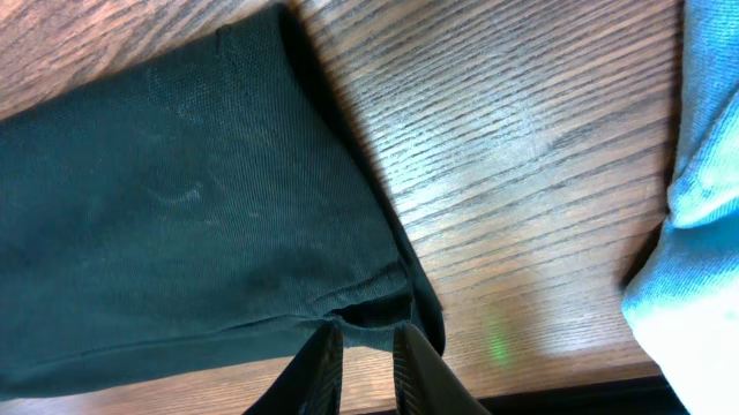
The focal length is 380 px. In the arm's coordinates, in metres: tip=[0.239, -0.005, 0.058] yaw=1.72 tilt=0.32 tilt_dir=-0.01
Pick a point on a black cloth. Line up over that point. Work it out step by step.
Black cloth: at (203, 236)
Going straight down, the gripper lands at: (374, 197)
Offset right in the image: about -0.069 m
Offset up in the image: about -0.021 m
Image right, in the arm's axes = (cos(yaw), sin(yaw)) = (cos(1.72), sin(1.72)) = (-0.149, 0.989)
Image up, in the arm's axes = (-sin(yaw), cos(yaw)) = (-0.989, -0.149)
Move = offset right * image right + offset up * image up = -0.069 * (-0.149, 0.989) + (-0.021) * (-0.989, -0.149) = (0.031, -0.065) m
Goal = tip + move = (0.239, -0.005) + (0.031, -0.065) = (0.270, -0.070) m
Distance to move = sqrt(0.031^2 + (-0.065)^2) = 0.072 m
Lined up to begin with (within 0.02 m)? 0.072 >= 0.02, so no
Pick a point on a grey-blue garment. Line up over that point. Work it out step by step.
Grey-blue garment: at (681, 301)
Going straight down, the gripper lands at: (374, 197)
Offset right in the image: about 0.115 m
Offset up in the image: about -0.028 m
Image right, in the arm's axes = (cos(yaw), sin(yaw)) = (cos(1.72), sin(1.72)) = (-0.149, 0.989)
Image up, in the arm's axes = (-sin(yaw), cos(yaw)) = (-0.989, -0.149)
Move = offset right * image right + offset up * image up = 0.115 * (-0.149, 0.989) + (-0.028) * (-0.989, -0.149) = (0.011, 0.118) m
Goal = tip + move = (0.239, -0.005) + (0.011, 0.118) = (0.250, 0.113) m
Distance to move = sqrt(0.011^2 + 0.118^2) = 0.119 m
Lined up to begin with (within 0.02 m)? 0.119 >= 0.02, so no
